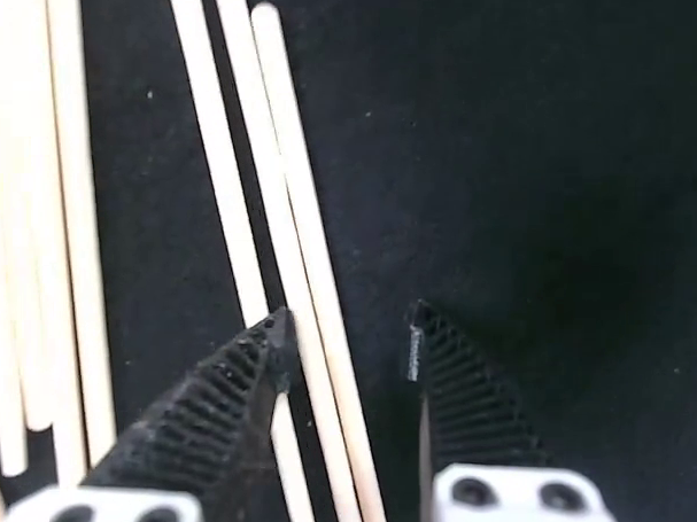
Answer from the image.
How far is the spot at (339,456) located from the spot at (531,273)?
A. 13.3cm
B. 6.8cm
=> B. 6.8cm
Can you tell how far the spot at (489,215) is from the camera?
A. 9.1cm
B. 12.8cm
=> B. 12.8cm
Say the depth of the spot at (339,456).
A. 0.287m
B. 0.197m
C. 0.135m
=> C. 0.135m
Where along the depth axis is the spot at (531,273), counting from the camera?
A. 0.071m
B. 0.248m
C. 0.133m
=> C. 0.133m
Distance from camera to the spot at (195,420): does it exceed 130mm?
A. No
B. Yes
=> A. No
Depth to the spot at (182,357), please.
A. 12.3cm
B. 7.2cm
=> A. 12.3cm
